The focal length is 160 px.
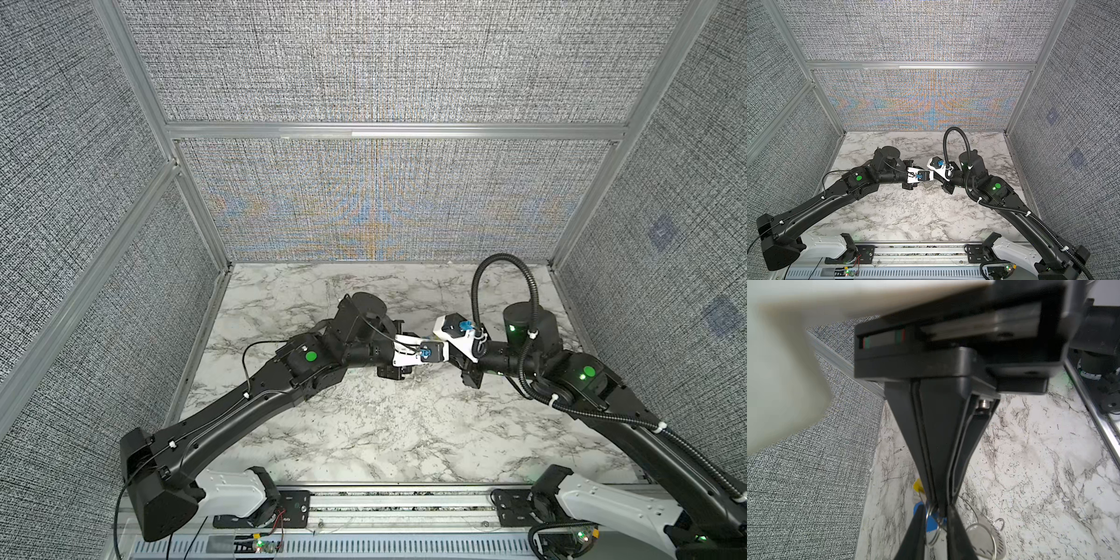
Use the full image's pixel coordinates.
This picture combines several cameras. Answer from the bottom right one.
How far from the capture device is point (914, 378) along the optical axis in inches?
2.73

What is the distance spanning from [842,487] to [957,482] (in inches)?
25.10

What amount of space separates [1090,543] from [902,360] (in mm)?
385

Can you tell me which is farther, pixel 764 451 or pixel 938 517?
pixel 764 451

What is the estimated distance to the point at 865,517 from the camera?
0.562 metres

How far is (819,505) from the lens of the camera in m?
0.519

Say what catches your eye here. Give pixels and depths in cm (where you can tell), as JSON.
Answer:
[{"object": "ring", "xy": [930, 524]}, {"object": "pale key", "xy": [985, 539], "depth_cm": 32.7}]

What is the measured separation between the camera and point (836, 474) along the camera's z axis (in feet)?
1.925

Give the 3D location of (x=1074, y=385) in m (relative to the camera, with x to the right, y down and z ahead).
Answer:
(0.323, -0.073, 0.355)

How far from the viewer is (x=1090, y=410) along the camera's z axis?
31.7 centimetres

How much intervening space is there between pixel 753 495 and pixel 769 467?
0.071 meters

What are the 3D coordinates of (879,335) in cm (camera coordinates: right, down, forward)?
(-2.6, -3.9, 7.8)

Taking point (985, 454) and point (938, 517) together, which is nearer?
point (938, 517)

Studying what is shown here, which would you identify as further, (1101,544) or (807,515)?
(807,515)

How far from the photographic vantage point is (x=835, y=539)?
522 mm

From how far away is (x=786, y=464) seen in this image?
48.4 centimetres

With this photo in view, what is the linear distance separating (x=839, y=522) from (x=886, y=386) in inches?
26.09

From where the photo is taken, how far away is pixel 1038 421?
366 mm
